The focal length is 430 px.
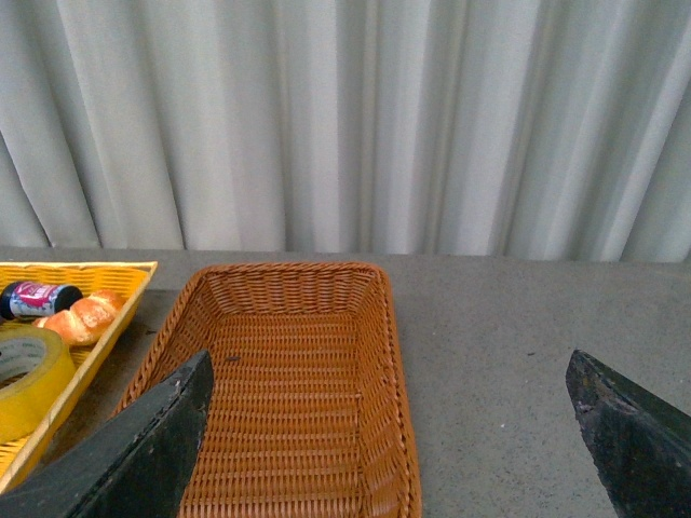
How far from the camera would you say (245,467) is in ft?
1.22

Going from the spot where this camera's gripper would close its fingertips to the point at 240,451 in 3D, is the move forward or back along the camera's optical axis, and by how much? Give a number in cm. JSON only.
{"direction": "forward", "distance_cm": 28.6}

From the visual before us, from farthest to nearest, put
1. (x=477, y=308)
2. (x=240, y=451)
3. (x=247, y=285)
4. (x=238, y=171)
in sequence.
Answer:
(x=238, y=171) > (x=477, y=308) > (x=247, y=285) > (x=240, y=451)

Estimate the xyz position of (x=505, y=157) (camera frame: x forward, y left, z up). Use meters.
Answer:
(0.652, -0.243, 0.163)

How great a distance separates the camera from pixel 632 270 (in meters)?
0.70

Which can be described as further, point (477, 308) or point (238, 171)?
point (238, 171)

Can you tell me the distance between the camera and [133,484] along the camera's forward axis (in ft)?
0.23

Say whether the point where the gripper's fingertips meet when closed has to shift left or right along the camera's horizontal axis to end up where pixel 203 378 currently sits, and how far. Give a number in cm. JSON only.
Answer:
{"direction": "left", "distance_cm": 3.9}

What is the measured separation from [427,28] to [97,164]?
0.53m

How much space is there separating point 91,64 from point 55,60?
0.08m

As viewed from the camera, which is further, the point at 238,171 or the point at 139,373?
the point at 238,171

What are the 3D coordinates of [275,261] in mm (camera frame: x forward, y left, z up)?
(715, 116, 4)

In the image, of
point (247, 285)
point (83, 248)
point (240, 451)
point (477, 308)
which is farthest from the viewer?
point (83, 248)

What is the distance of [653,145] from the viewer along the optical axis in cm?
62.1

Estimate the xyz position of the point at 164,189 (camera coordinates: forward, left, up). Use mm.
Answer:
(680, 288, 119)

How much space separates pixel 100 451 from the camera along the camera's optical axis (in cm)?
6.5

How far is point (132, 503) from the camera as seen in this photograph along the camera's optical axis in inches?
2.74

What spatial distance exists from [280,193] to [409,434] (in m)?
0.47

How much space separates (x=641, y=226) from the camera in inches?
27.93

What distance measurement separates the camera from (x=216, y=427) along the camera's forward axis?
40.8 centimetres

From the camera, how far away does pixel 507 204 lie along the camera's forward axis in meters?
0.71

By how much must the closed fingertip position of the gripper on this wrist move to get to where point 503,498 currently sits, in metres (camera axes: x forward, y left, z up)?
(0.262, -0.126, -0.176)

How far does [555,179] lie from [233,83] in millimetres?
508

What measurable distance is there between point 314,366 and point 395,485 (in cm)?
18.3

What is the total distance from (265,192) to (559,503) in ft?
1.81

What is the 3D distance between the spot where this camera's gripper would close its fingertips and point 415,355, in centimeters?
43.1
